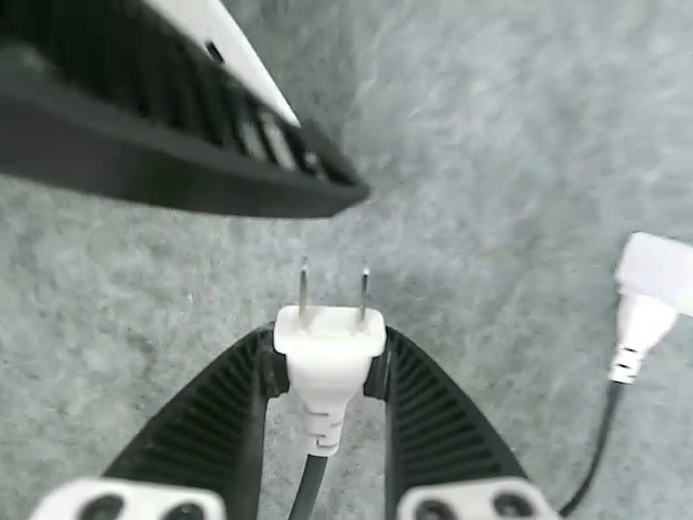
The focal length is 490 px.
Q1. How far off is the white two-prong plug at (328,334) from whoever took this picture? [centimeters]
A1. About 12.0 cm

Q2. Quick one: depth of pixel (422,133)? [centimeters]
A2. About 16.2 cm

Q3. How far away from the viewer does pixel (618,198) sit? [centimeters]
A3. About 18.6 cm

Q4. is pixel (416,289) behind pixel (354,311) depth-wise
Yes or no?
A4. Yes

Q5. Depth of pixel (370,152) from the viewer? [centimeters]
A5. About 16.1 cm

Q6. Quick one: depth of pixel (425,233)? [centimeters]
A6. About 17.3 cm

